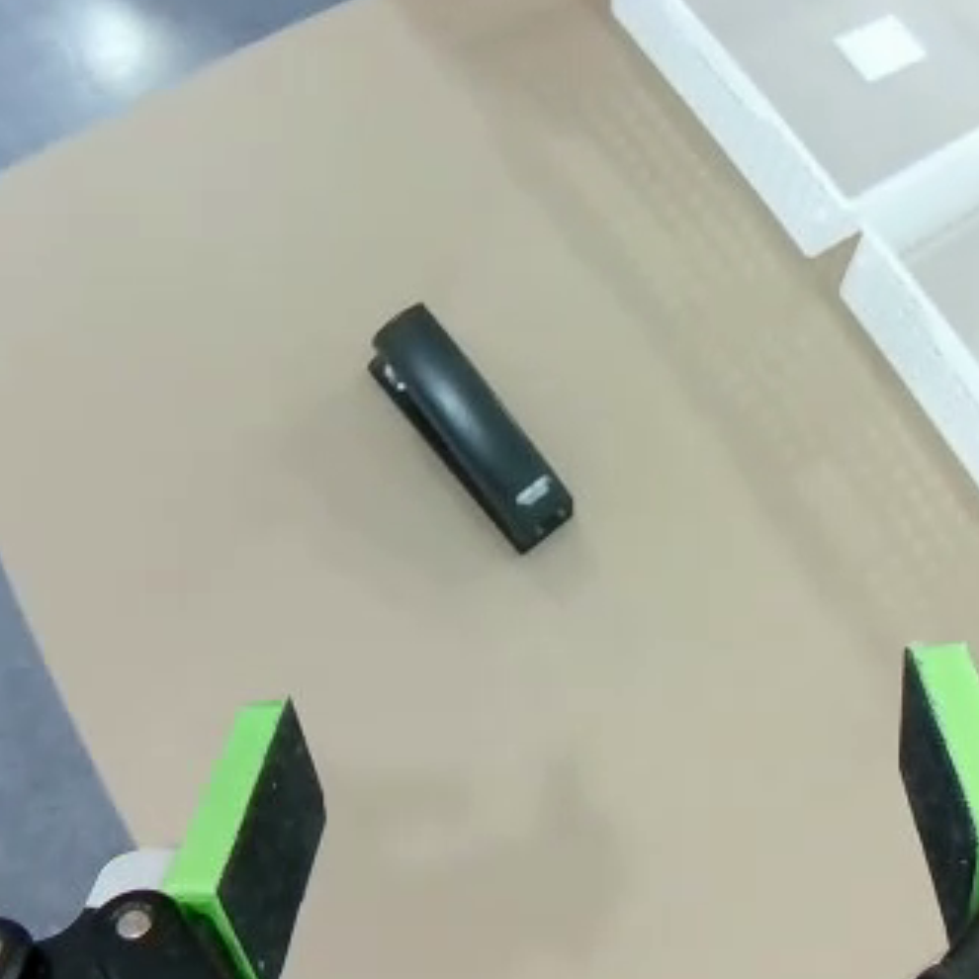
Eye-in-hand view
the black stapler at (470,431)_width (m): 0.034
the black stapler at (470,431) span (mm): 116
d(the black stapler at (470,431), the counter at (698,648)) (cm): 14.5
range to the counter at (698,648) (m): 0.479
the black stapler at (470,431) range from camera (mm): 460
